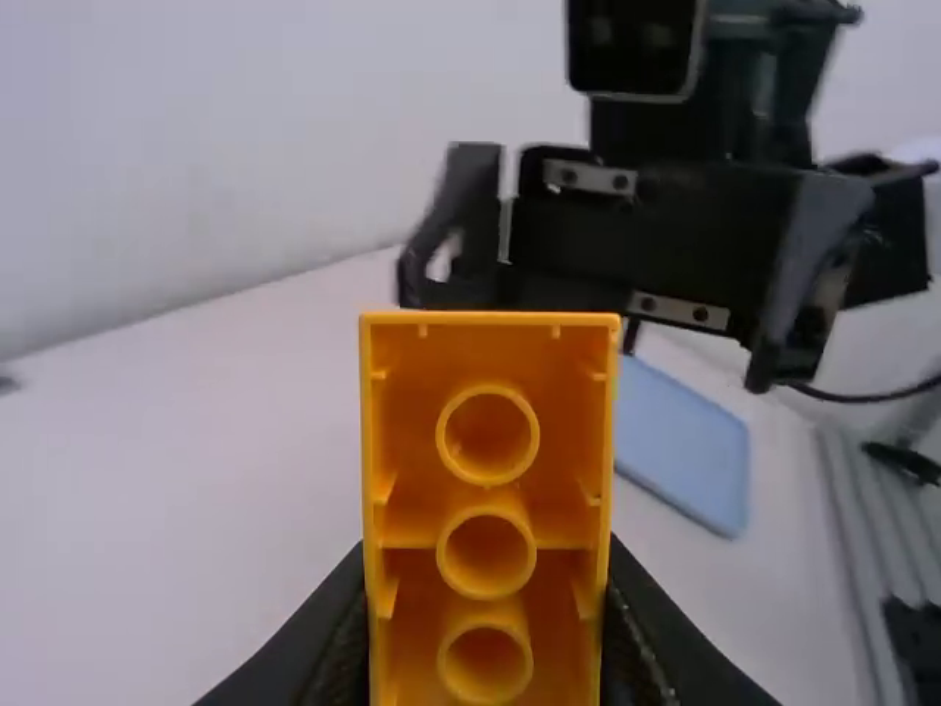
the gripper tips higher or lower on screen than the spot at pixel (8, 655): higher
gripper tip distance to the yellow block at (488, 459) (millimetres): 26
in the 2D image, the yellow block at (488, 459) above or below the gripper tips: above
